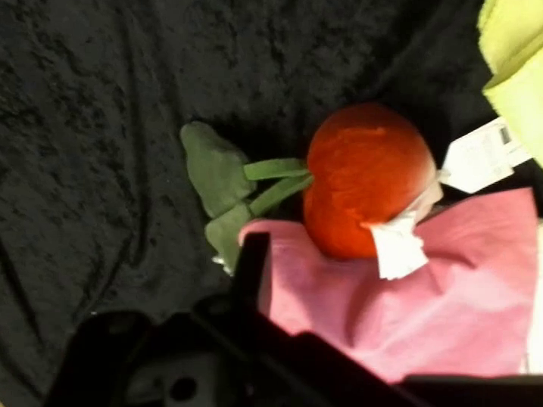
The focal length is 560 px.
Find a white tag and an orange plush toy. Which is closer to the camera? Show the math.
White tag: pixel (485, 155), depth ≈ 30.1 cm
Orange plush toy: pixel (370, 156), depth ≈ 26.6 cm
Compare the depths: 26.6 < 30.1
Closer to the camera: orange plush toy
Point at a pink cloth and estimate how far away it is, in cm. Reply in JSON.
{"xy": [438, 321], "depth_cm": 29.3}
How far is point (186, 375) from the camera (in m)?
0.112
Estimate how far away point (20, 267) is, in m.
0.529
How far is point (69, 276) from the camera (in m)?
0.512
